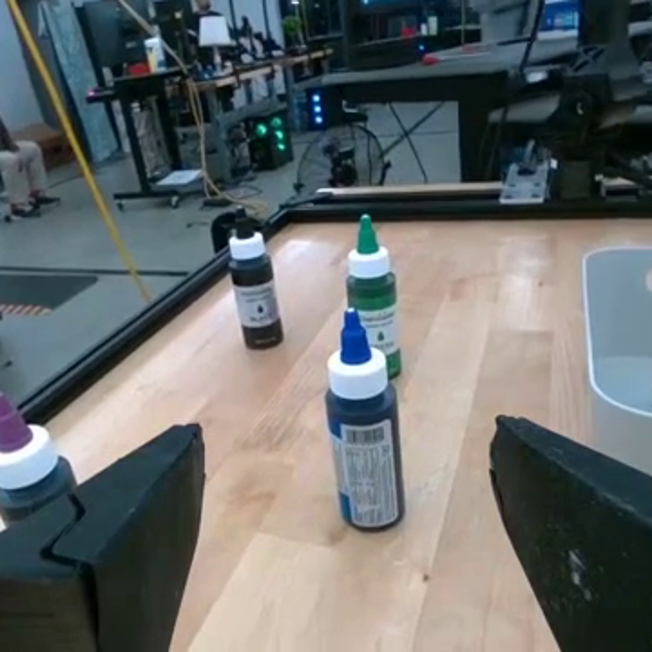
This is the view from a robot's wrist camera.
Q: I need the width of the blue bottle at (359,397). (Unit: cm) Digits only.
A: 3.3
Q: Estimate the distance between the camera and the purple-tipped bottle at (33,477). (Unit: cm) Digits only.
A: 25.2
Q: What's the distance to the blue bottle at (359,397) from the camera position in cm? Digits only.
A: 27.2
